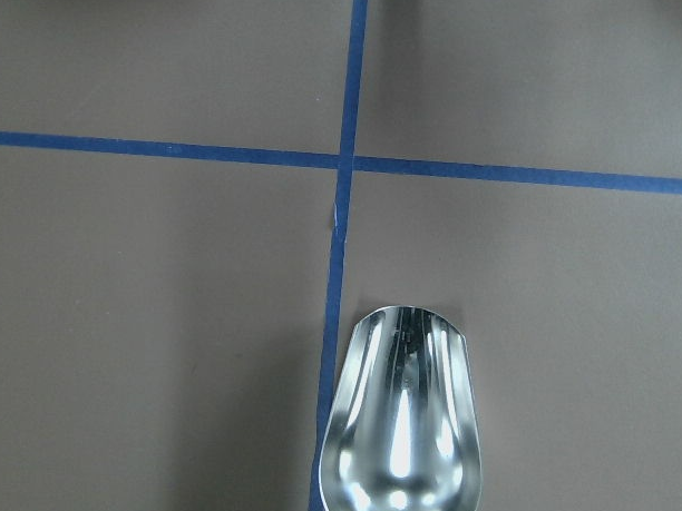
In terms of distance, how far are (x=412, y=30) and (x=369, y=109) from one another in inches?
2.38

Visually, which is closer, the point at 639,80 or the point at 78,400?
the point at 639,80

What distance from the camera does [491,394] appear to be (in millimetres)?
344

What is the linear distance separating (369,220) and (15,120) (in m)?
0.26

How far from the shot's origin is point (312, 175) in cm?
35.1

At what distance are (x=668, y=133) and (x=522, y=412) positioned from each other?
0.678 ft

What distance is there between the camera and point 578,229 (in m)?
0.34

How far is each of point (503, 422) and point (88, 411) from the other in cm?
28.6

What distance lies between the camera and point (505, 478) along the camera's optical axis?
34.5 centimetres

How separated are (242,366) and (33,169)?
8.02 inches

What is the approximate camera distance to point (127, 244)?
36.0cm

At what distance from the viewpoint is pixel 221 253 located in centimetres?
35.5

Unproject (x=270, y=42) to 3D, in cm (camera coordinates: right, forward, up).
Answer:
(-4.9, 35.2, 14.6)

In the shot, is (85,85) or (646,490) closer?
(646,490)

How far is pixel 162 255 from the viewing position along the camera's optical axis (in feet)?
1.18

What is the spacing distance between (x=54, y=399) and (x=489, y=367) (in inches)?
11.91

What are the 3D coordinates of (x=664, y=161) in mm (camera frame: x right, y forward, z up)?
(211, 334, 61)

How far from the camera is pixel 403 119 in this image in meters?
0.35

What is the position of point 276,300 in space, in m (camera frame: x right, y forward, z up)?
(-0.044, 0.353, -0.030)

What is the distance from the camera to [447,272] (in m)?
0.34
